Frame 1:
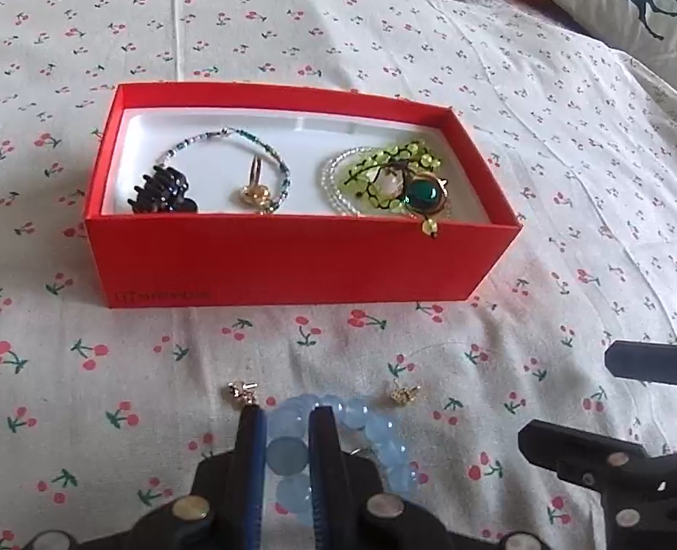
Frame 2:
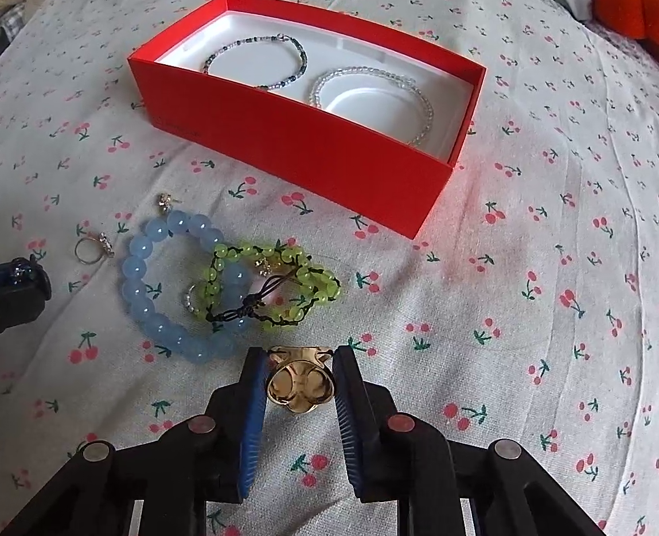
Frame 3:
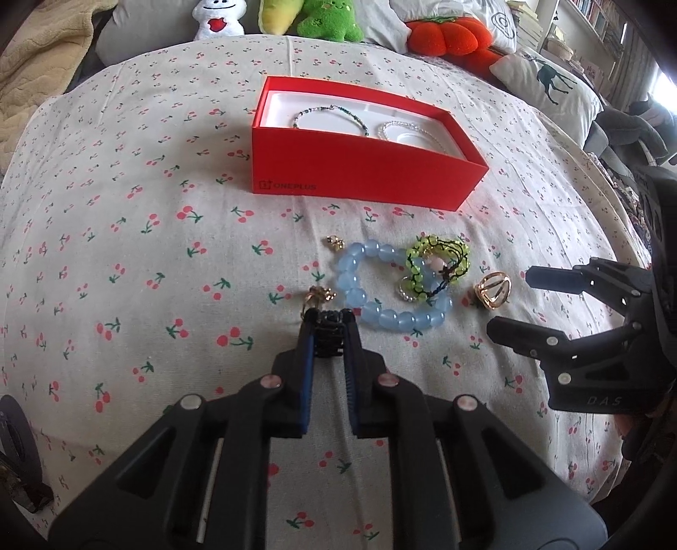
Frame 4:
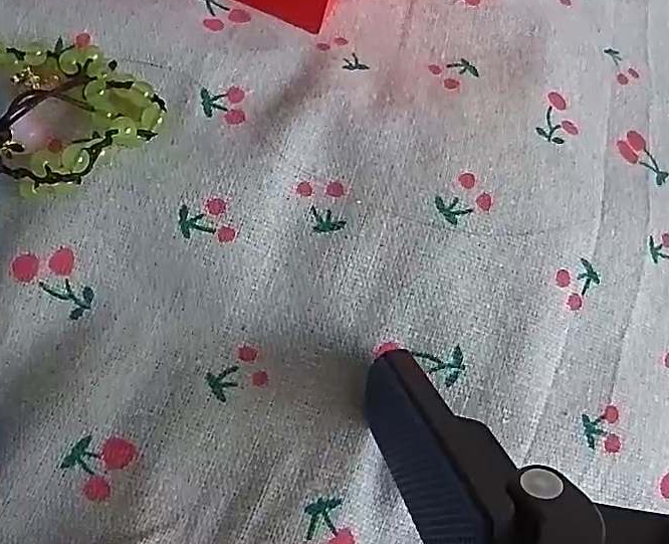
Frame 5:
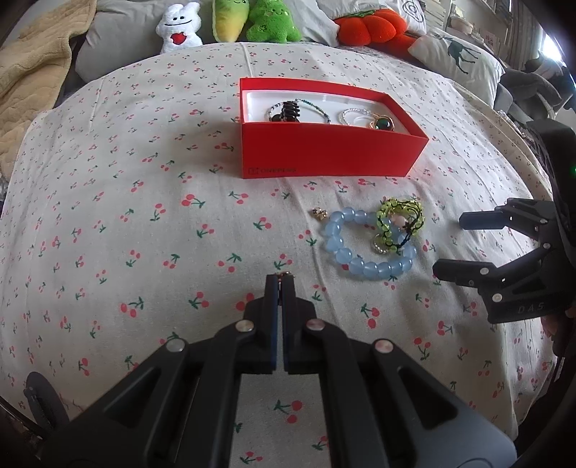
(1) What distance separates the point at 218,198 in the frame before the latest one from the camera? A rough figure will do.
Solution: about 13 centimetres
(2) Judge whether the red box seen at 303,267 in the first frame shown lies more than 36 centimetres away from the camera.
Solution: no
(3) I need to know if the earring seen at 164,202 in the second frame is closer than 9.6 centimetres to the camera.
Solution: no
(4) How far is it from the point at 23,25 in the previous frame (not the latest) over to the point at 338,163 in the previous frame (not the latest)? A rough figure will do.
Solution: about 9 centimetres
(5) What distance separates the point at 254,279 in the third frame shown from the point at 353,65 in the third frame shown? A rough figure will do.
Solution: about 37 centimetres
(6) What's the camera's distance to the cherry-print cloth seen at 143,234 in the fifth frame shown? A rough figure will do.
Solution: about 14 centimetres
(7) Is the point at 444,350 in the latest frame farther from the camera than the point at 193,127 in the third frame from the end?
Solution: no
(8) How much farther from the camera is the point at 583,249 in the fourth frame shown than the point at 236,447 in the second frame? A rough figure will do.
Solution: 7 centimetres
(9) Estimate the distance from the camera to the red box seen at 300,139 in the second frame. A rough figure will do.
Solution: about 15 centimetres
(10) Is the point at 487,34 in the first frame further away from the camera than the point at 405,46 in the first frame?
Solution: yes
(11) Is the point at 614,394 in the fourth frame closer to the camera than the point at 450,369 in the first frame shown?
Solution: yes
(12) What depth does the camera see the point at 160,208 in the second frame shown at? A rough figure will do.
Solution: about 16 centimetres
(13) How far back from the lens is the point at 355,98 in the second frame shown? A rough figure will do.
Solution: about 17 centimetres
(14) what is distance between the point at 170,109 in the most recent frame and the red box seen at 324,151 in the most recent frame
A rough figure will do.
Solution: about 21 centimetres
